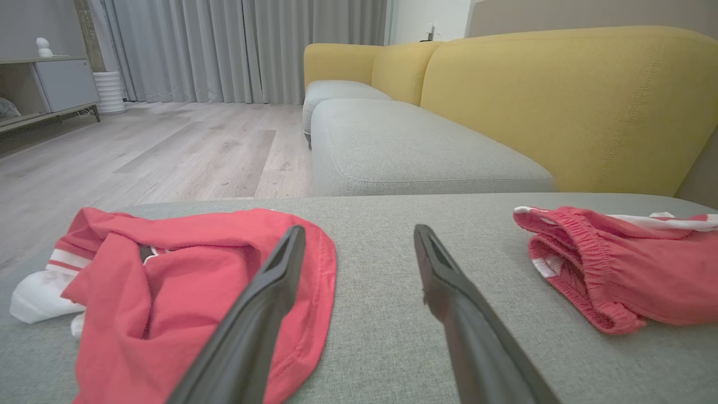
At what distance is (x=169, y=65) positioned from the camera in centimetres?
291.3

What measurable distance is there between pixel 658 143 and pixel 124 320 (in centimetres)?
91.1

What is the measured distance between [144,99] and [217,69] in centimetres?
90.1

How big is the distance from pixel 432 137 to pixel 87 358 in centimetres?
75.7

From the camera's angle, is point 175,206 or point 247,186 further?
point 247,186

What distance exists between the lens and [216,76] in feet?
10.059

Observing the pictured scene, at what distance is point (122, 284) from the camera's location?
6.54 inches

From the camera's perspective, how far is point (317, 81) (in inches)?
95.46

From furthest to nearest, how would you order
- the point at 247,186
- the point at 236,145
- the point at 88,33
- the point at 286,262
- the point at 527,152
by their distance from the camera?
the point at 88,33 → the point at 236,145 → the point at 247,186 → the point at 527,152 → the point at 286,262

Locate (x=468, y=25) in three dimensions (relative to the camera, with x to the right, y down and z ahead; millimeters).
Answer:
(637, -1104, 1568)

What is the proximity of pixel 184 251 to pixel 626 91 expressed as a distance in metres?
0.818

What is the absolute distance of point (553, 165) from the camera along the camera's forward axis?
704 millimetres

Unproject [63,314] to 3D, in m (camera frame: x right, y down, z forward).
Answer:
(-0.218, 0.074, 0.189)

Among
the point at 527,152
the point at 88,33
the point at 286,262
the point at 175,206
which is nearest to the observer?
the point at 286,262

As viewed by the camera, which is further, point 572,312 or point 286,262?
point 572,312

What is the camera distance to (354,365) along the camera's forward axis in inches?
6.66

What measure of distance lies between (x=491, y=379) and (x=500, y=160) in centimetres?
69.6

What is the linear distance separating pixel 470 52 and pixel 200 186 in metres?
1.298

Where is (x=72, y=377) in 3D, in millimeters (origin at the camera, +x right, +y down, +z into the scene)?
(-176, 101, 155)

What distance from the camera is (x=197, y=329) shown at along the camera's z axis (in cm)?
14.1

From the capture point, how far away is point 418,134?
75.1cm

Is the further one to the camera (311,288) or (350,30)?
(350,30)

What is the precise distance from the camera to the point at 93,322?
159 mm
